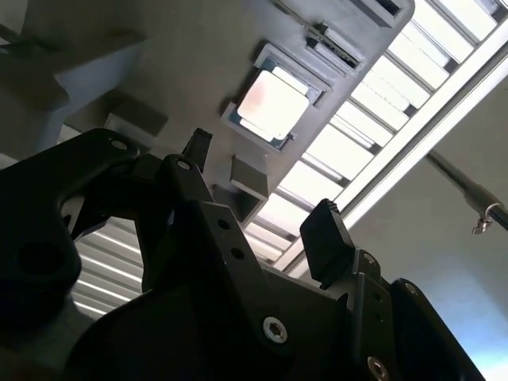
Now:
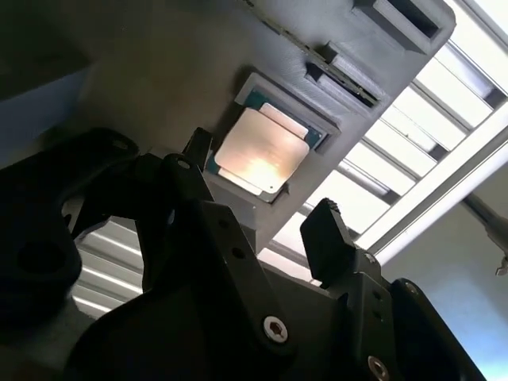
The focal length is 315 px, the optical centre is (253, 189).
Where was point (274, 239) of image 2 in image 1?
[281, 184]
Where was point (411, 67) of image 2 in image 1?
[383, 38]
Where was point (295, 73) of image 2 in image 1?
[298, 45]
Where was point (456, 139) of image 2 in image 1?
[422, 99]
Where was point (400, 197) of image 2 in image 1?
[382, 148]
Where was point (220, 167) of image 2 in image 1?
[241, 118]
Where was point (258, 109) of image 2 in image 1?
[271, 71]
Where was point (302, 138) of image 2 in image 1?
[304, 94]
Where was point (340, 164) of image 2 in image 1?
[333, 119]
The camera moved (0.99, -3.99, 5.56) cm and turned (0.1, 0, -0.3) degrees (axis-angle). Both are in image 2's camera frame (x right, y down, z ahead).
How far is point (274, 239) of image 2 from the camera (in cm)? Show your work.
Match in image 1: (281, 184)
Lens distortion: small
Without the rotation = (281, 184) rotated by (-0.1, 0, 0.3) degrees = (281, 185)
Shift in y = 185 - 239 = -54 px
Pixels from centre = 185 - 189 = -4 px
Depth = (focal length × move down - pixels from centre × move ahead) / shift = (315 × (-3.99) - (-4) × 5.56) / (-54) = (-1256.85 - (-22.24)) / (-54) = -1234.61 / (-54) = 22.9 cm
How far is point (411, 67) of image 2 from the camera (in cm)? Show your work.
Match in image 1: (383, 38)
Lens distortion: small
Without the rotation = (383, 38) rotated by (-0.1, 0, 0.3) degrees = (384, 39)
Shift in y = 39 - 67 = -28 px
Pixels from centre = 39 - 189 = -150 px
Depth = (focal length × move down - pixels from centre × move ahead) / shift = (315 × (-3.99) - (-150) × 5.56) / (-28) = (-1256.85 - (-834)) / (-28) = -422.85 / (-28) = 15.1 cm
